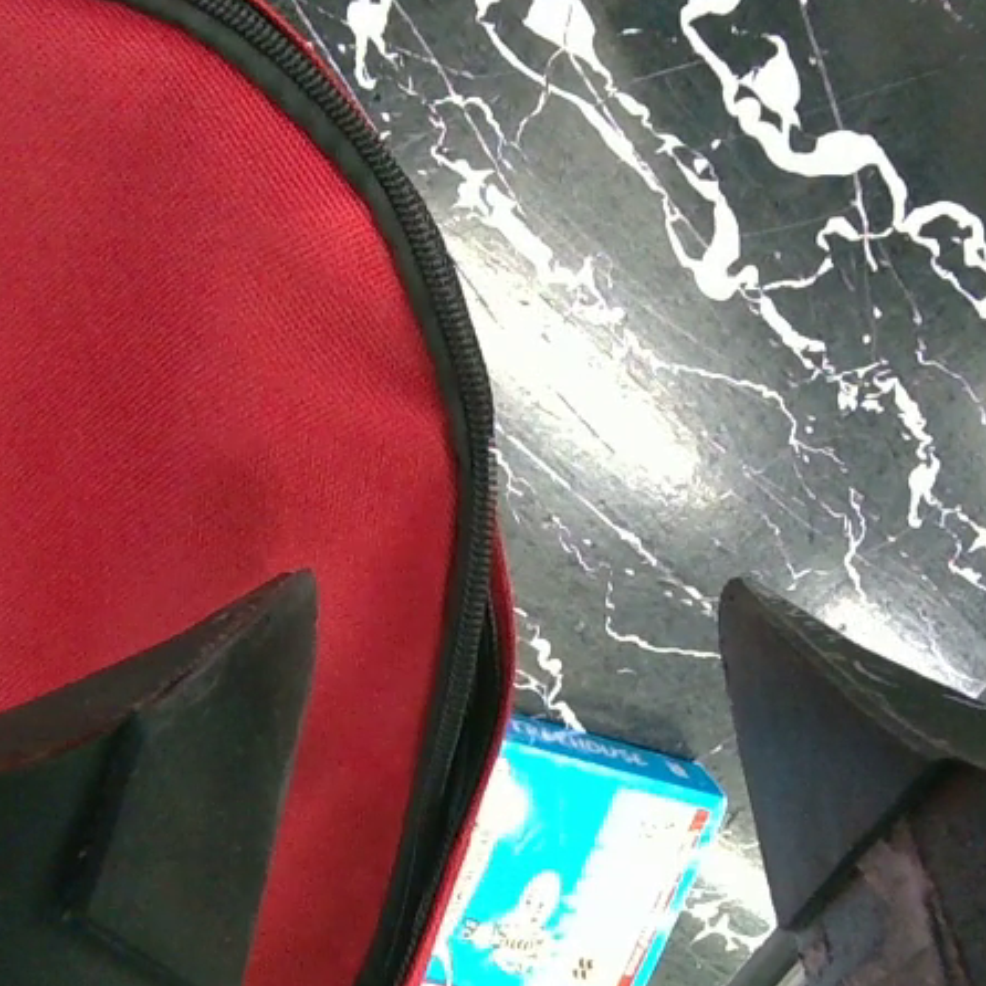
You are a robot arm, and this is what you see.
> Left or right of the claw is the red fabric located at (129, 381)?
left
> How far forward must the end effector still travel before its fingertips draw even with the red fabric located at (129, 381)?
3.7 centimeters
